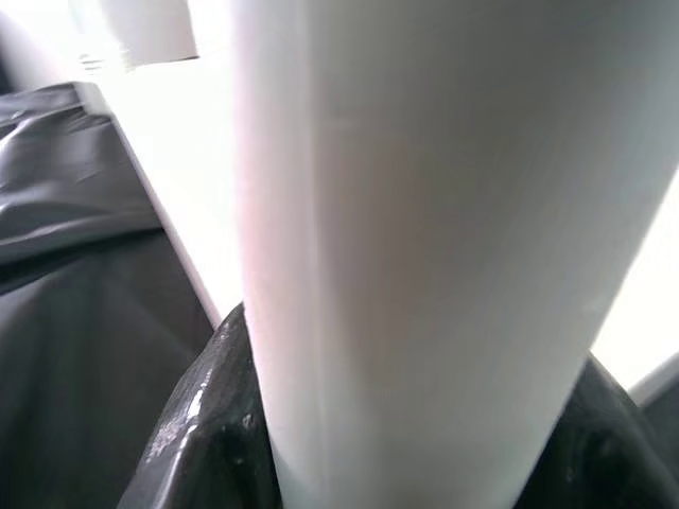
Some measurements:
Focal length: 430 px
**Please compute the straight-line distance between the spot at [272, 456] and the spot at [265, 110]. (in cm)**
4.7 cm.

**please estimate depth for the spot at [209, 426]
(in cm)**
5.6 cm.

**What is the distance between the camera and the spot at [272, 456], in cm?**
6.1 cm.

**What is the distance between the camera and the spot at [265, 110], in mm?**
49 mm.

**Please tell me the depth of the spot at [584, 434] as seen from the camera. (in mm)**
58 mm.

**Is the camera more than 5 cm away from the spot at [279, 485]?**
Yes.

